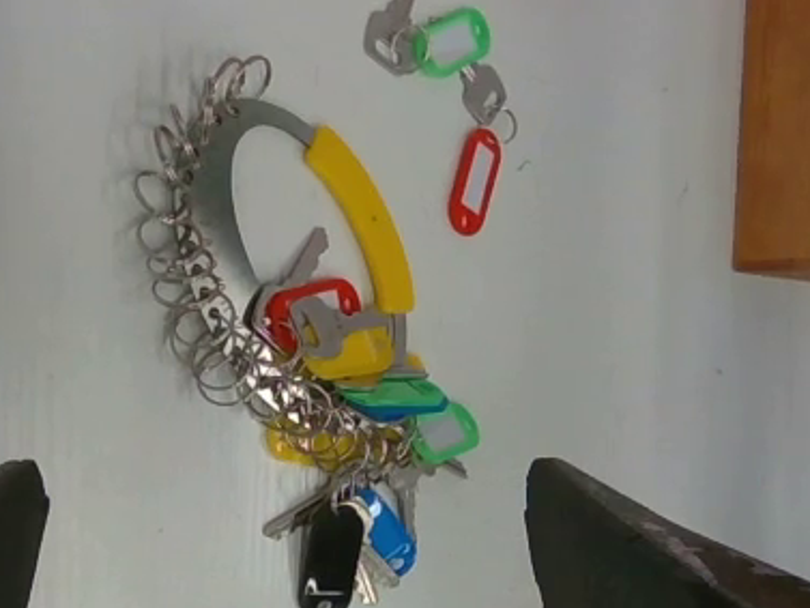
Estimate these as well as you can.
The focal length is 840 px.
In the camera's view, shifting the gripper which way, right or left, would narrow the sideways gap to the red tag at (x=482, y=153)?
a: left b: right
Answer: b
Scanning upward from the bottom edge of the image, which of the yellow handle at (x=334, y=164) or the green tag at (x=454, y=41) do you hit first?
a: the green tag b: the yellow handle
Answer: b
Mirror the photo across its vertical centre line. From the yellow handle at (x=334, y=164), which way is the red tag at (x=482, y=153) now, left or right?
a: right b: left
Answer: b
Which side of the photo, top or bottom, should a crop start from so that the yellow handle at (x=334, y=164) disappears before the green tag at (x=454, y=41)?
a: bottom b: top
Answer: a
